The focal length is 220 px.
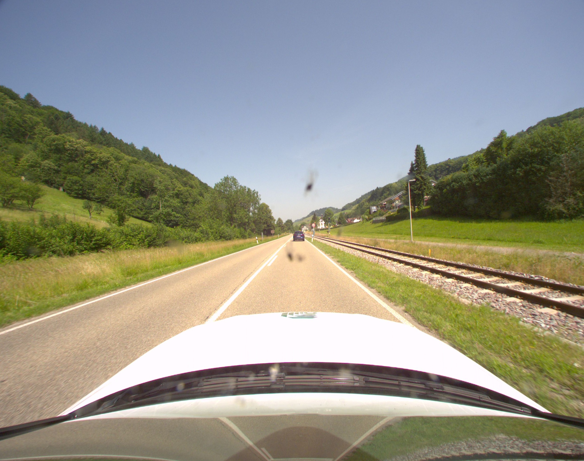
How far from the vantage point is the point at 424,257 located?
12.8 m

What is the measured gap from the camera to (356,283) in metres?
6.44

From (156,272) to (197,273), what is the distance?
71.9 inches

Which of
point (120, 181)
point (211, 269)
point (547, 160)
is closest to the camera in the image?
point (211, 269)

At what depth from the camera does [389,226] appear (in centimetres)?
5930

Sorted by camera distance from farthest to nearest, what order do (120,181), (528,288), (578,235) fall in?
1. (120,181)
2. (578,235)
3. (528,288)

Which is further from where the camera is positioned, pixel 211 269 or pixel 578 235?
pixel 578 235

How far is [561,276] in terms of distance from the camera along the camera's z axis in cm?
696

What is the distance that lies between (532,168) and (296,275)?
38162mm

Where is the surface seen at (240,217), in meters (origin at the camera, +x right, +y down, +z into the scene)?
(-17.51, -3.78, 68.86)

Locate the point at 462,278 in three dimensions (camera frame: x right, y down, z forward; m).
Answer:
(5.27, 1.55, 6.92)

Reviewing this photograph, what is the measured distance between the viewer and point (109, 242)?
80.7 feet

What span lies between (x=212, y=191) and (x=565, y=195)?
63.8m

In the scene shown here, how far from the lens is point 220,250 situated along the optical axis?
57.9ft

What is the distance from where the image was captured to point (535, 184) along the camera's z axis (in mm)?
28423

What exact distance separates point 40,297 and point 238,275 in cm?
497

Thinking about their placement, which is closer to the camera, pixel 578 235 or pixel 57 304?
pixel 57 304

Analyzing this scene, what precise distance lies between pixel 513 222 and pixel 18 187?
95669 millimetres

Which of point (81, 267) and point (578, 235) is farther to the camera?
point (578, 235)

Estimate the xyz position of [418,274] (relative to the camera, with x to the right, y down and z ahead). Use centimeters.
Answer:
(464, 170, 832)

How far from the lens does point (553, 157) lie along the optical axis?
26.9m

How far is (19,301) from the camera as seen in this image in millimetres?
4943

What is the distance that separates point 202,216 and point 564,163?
63242 mm
